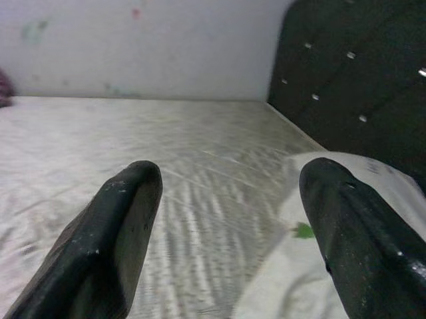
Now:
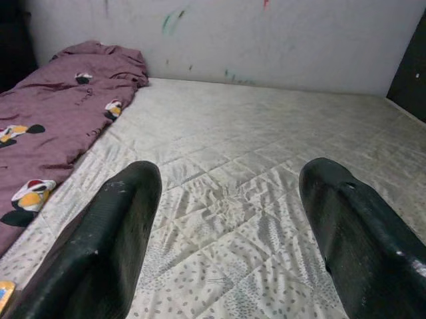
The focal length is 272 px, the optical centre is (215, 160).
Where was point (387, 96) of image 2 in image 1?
[266, 101]
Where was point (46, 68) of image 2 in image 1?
out of view
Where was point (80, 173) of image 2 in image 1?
out of view
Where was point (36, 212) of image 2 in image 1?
out of view
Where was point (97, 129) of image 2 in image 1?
out of view
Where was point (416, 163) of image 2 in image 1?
[278, 162]
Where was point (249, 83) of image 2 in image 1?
[134, 96]
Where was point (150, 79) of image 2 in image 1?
[14, 98]
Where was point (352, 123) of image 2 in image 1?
[228, 129]
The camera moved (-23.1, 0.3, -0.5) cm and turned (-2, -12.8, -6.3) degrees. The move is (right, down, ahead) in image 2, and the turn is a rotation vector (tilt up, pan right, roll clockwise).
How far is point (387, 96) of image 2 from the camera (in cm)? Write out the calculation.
Match in image 1: (266, 101)
Lens distortion: small
Without the rotation = (266, 101) rotated by (2, 12.8, 6.3) degrees = (341, 96)
Parallax in x = 341 - 387 = -46 px
Pixels from centre = 341 - 215 = 126 px
Depth = (focal length * move right - pixels from centre * move ahead) / parallax = (272 * (-23.1) - 126 * (-0.5)) / (-46) = (-6283.2 - (-63)) / (-46) = -6220.2 / (-46) = 135.2 cm
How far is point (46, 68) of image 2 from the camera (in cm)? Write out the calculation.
Match in image 1: out of view, so can't triangulate
Depth by eye ~ 113.5 cm
